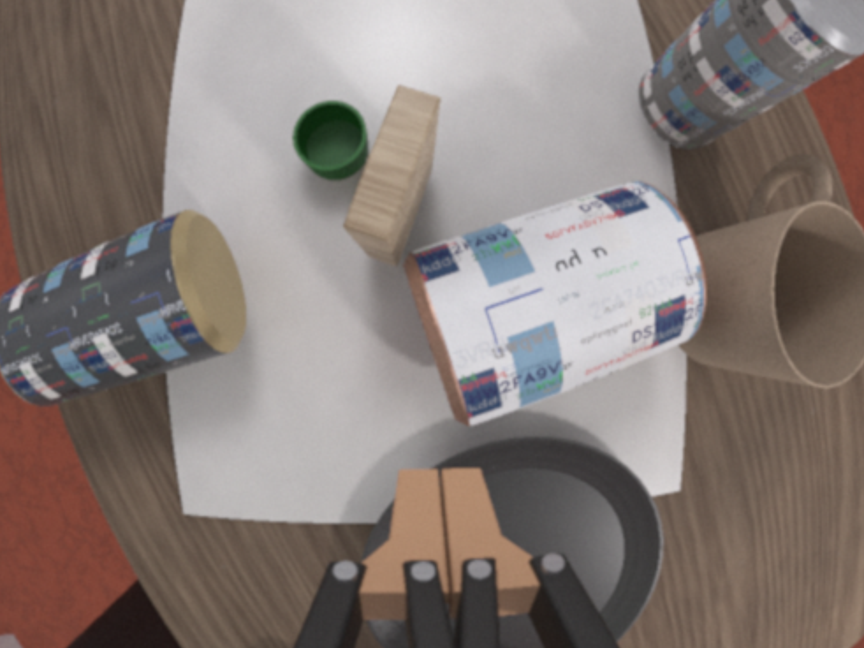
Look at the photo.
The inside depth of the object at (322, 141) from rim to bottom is 2 cm.
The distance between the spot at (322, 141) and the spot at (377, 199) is 11 cm.
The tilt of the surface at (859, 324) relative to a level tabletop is 90 degrees.
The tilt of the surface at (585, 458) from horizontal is 30 degrees.
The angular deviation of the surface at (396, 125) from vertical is 90 degrees.
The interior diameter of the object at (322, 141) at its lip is 3 cm.
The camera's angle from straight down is 3 degrees.
